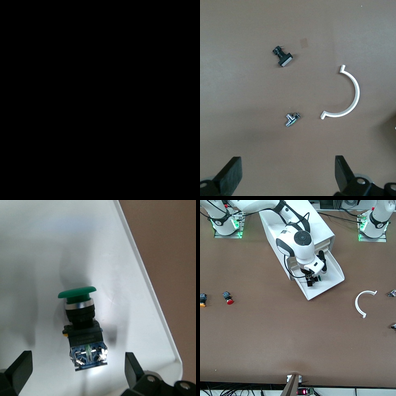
(1) In this image, how far are the gripper's fingertips from the button @ (80, 322)?
A) 2.2 cm
B) 3.6 cm
C) 5.9 cm
Solution: B
